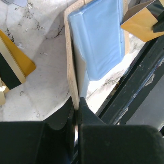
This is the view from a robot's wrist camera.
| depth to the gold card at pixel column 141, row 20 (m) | 0.169 |
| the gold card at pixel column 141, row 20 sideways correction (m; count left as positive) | -0.081 |
